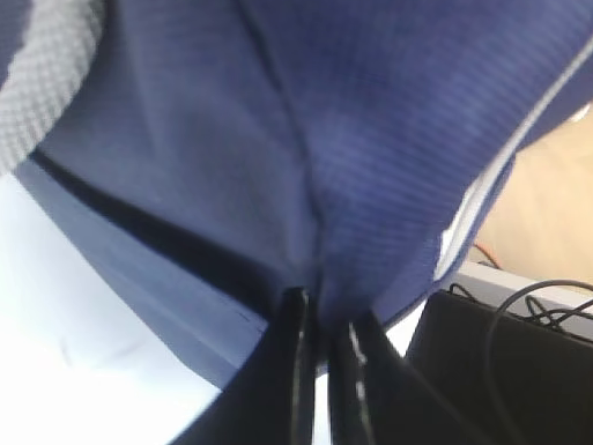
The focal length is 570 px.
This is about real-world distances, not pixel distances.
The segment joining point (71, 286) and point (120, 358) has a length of 40 mm.
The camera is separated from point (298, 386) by 84 mm.
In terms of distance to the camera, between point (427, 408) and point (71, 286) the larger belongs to point (71, 286).
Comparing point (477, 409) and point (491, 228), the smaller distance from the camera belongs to point (477, 409).
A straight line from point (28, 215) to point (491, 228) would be 1129 mm long.
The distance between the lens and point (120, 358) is 270 mm.
